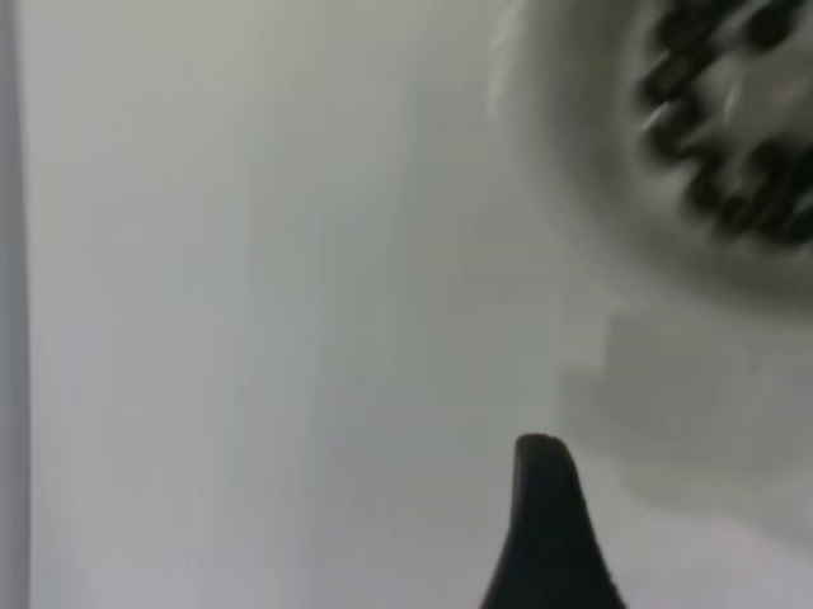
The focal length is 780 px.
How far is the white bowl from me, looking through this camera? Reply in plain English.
That's 212 mm.
